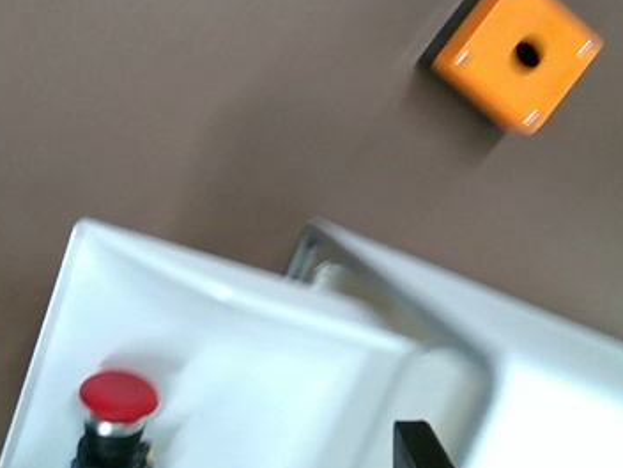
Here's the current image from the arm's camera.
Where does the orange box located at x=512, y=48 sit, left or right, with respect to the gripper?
right
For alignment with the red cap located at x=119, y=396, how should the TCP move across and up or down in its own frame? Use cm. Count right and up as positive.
-4.7, -6.9
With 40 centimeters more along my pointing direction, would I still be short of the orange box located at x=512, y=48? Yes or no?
no
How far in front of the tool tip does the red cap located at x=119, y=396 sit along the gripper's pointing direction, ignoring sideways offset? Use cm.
17.9
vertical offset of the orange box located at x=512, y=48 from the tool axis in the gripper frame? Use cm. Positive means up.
11.5
